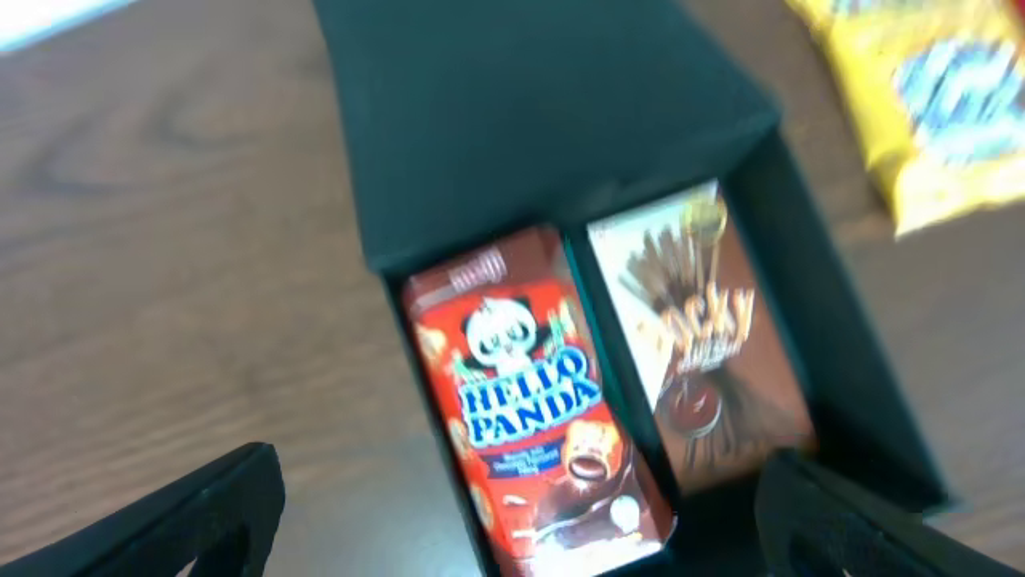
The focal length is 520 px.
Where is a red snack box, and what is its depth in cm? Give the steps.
Pixel: (574, 513)
Endpoints: (455, 446), (601, 386)
Apparent size = sqrt((601 - 455)^2 + (446 - 386)^2) = 158 px
True size: about 6.8 cm
Distance = focal length * true size / apparent size = 520 * 6.8 / 158 = 22.4 cm
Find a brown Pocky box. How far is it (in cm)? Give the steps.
Pixel: (716, 377)
Endpoints: (653, 204), (751, 468)
Apparent size = sqrt((751 - 653)^2 + (468 - 204)^2) = 282 px
True size: about 14.6 cm
Distance = focal length * true size / apparent size = 520 * 14.6 / 282 = 26.9 cm
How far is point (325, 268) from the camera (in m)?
0.32
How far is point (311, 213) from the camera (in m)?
0.32
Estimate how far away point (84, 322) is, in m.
0.32
